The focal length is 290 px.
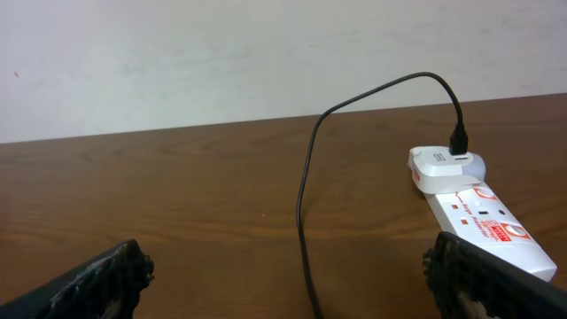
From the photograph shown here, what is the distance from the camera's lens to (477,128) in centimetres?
46.3

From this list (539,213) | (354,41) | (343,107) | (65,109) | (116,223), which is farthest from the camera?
(65,109)

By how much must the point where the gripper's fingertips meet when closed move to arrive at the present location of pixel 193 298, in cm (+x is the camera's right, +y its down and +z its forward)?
(-8.5, 10.2, 18.3)

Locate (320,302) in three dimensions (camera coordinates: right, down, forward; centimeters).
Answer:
(3.5, 12.9, 25.4)

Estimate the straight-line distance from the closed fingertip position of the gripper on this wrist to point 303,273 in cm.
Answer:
20.5

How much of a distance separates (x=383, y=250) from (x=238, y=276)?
14.9 centimetres

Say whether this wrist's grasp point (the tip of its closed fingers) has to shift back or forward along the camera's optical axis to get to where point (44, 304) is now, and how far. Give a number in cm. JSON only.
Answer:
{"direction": "back", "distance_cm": 3.6}

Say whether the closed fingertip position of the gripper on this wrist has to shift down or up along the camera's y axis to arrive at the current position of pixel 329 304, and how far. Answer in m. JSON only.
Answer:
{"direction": "down", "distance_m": 0.094}

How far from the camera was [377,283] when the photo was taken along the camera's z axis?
26.1cm

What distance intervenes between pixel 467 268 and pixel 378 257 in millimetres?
224

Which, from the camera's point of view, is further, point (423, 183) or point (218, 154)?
point (218, 154)

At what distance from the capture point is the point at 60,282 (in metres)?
0.065

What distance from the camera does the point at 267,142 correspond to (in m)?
0.537

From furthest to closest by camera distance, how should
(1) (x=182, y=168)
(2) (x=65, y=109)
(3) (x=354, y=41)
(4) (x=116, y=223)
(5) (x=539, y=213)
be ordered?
(2) (x=65, y=109)
(3) (x=354, y=41)
(1) (x=182, y=168)
(4) (x=116, y=223)
(5) (x=539, y=213)

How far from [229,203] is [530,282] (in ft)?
1.181

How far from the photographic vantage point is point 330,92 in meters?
0.595

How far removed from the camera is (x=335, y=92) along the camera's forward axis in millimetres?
594

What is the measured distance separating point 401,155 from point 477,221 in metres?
0.168

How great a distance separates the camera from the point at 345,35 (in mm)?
534

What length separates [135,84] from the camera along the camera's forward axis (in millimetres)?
623

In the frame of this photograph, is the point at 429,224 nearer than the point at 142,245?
Yes

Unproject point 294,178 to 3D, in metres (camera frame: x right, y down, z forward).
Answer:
(0.020, 0.030, 0.425)

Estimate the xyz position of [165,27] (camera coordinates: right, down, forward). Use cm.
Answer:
(-22.5, -25.5, 55.6)

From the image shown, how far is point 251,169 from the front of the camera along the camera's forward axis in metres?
0.462

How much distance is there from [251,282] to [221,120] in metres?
0.435

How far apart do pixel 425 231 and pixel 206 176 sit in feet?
1.052

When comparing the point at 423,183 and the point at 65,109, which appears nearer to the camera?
the point at 423,183
